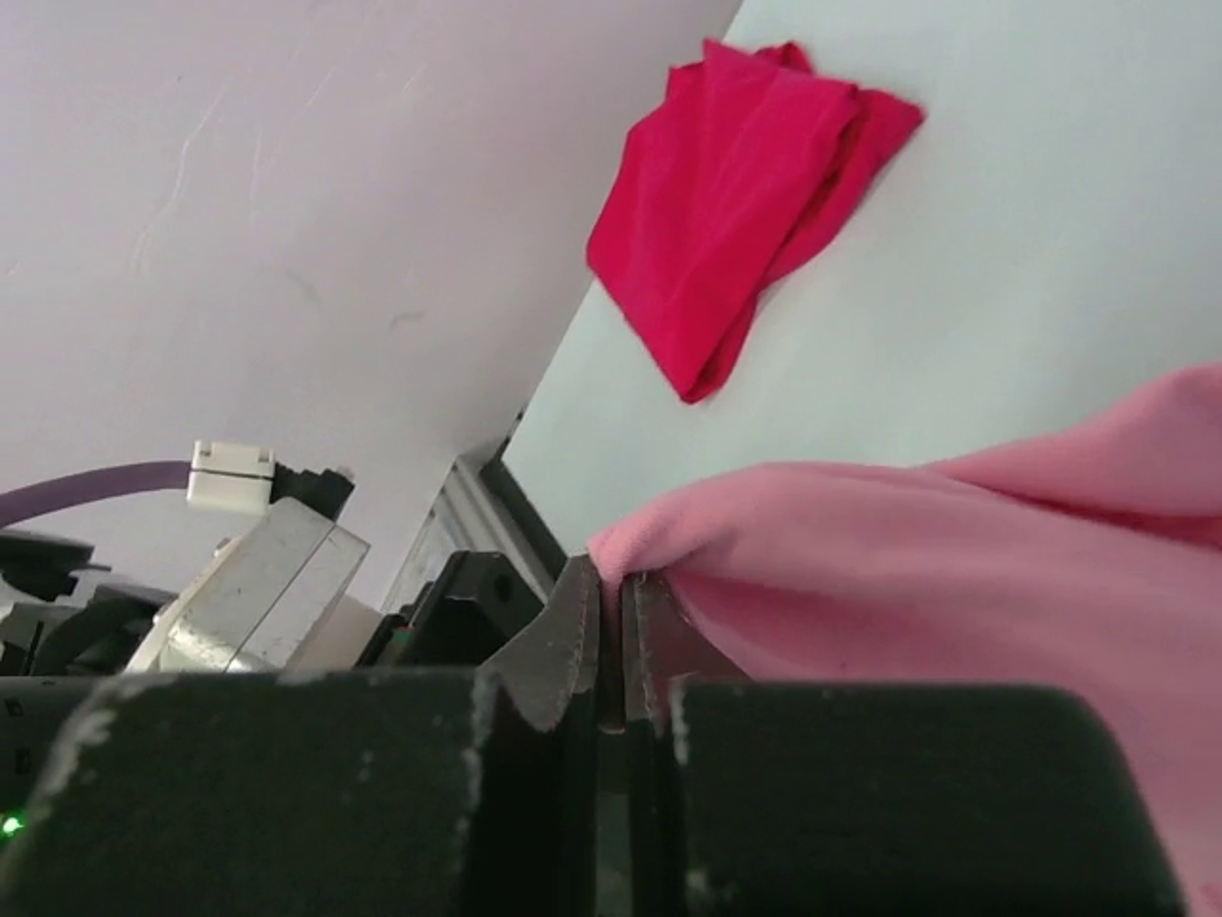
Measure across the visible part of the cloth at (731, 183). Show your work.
Actual size ≈ 21.2 cm
Endpoints: (629, 321), (812, 74)
Apparent size = √((812 − 629)² + (321 − 74)²) = 307 px
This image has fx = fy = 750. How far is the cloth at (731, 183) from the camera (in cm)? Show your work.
Distance from the camera = focal length × actual size ÷ apparent size = 750 × 21.2 ÷ 307 = 51.8 cm
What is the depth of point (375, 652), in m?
0.22
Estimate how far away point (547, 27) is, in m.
0.64
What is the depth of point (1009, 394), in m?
0.36
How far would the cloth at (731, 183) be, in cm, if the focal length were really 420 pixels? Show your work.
Distance from the camera = focal length × actual size ÷ apparent size = 420 × 21.2 ÷ 307 = 29.0 cm
